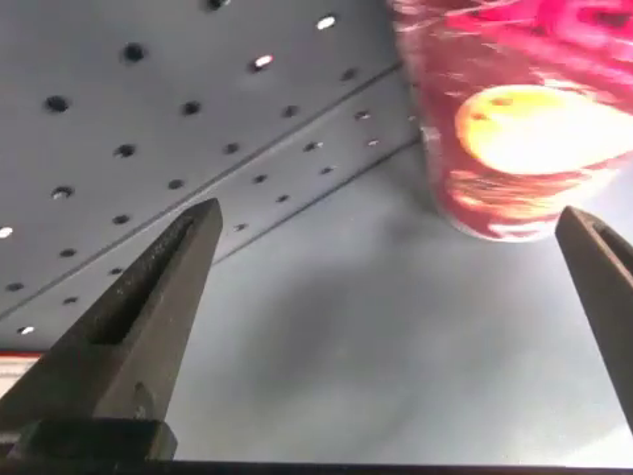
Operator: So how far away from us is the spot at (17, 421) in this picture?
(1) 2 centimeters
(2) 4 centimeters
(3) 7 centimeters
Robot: 3
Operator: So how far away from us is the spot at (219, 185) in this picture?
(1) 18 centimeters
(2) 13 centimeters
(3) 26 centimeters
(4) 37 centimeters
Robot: 1
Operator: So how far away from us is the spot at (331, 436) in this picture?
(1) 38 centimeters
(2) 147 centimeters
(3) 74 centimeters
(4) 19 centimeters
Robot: 4
